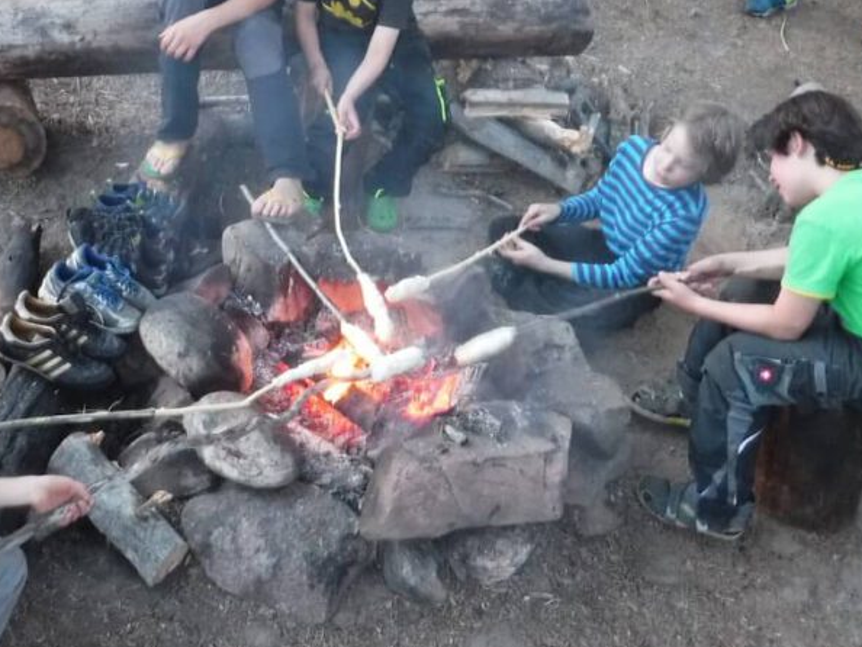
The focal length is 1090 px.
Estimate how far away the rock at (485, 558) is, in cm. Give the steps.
Edges: (446, 553), (536, 547)
True span parallel to the image plane ≈ 30.0 cm
Span in the image = √((536 - 446)² + (553 - 547)²) = 90 px
Depth = focal length × true span / span in the image = 1090 × 30.0 / 90 = 363.3 cm
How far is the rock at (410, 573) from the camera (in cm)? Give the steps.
Edges: (381, 572), (441, 572)
True span parallel to the image plane ≈ 20.2 cm
Span in the image = 441 - 381 = 60 px
Depth = focal length × true span / span in the image = 1090 × 20.2 / 60 = 367.0 cm
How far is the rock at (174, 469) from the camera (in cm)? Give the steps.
Edges: (122, 466), (206, 467)
True span parallel to the image plane ≈ 29.0 cm
Span in the image = √((206 - 122)² + (467 - 466)²) = 84 px
Depth = focal length × true span / span in the image = 1090 × 29.0 / 84 = 376.3 cm
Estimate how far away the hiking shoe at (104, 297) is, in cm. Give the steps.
Edges: (77, 272), (138, 331)
True span parallel to the image plane ≈ 30.7 cm
Span in the image = √((138 - 77)² + (331 - 272)²) = 85 px
Depth = focal length × true span / span in the image = 1090 × 30.7 / 85 = 393.7 cm
